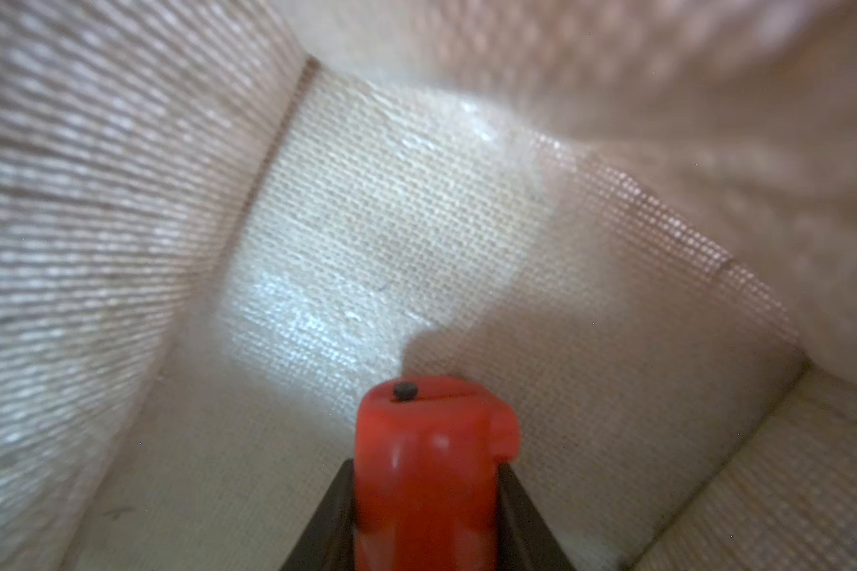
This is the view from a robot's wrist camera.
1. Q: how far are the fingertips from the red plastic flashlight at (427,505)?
2.8 cm.
